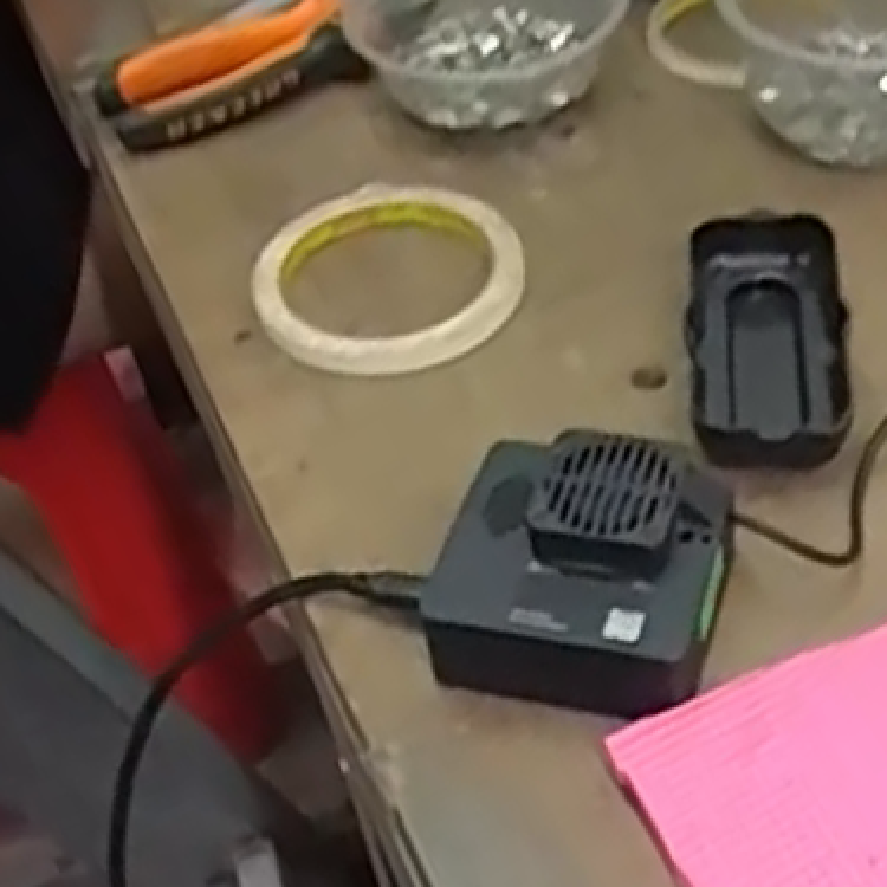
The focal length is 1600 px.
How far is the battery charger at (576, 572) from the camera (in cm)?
46.4
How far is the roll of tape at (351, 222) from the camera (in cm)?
59.1
